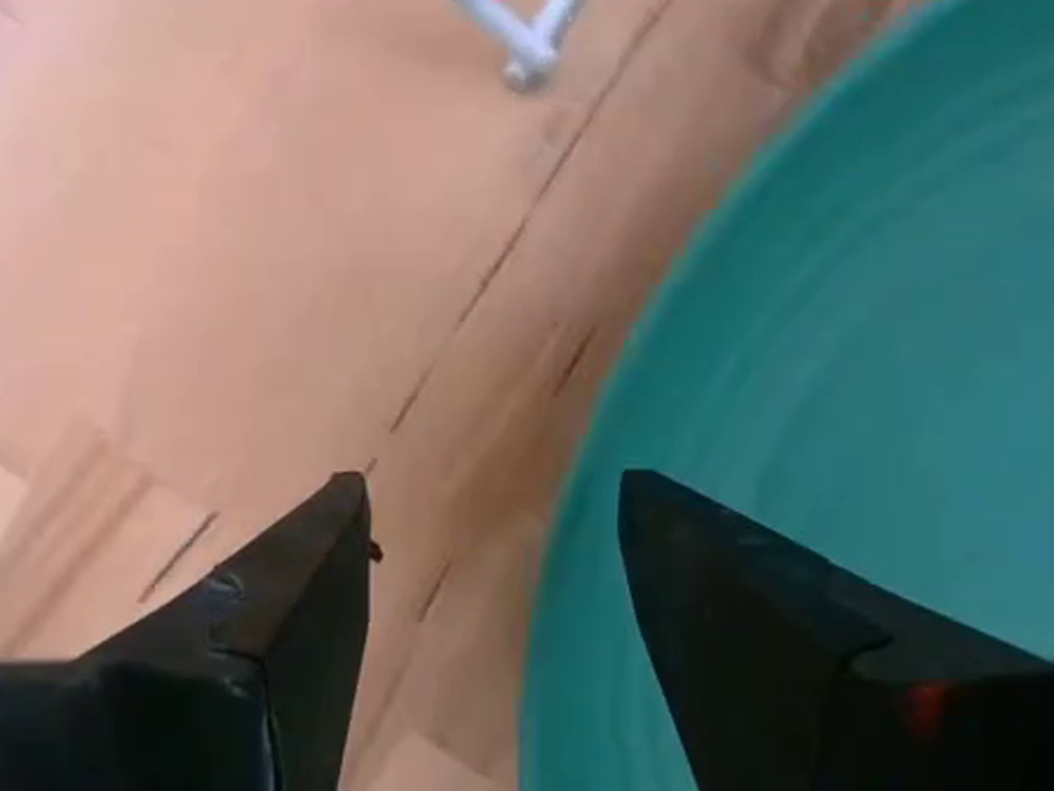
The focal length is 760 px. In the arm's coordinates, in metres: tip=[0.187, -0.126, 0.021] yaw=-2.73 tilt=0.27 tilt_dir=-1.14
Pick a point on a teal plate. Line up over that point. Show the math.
Teal plate: at (890, 379)
Where the gripper would land: (482, 469)
Error right in the picture ≈ 0.070 m
Error up in the picture ≈ 0.016 m
Picture right, in the arm's axes = (cos(yaw), sin(yaw)) = (cos(-2.73), sin(-2.73)) = (-0.916, -0.400)
Picture up, in the arm's axes = (-sin(yaw), cos(yaw)) = (0.400, -0.916)
Move = error right × picture right + error up × picture up = 0.070 × (-0.916, -0.400) + 0.016 × (0.400, -0.916) = (-0.058, -0.043) m
Target = tip + move = (0.187, -0.126) + (-0.058, -0.043) = (0.129, -0.169) m
Distance to move = √((-0.058)² + (-0.043)²) = 0.072 m
Lined up to begin with (within 0.02 m)? 0.072 ≥ 0.02, so no
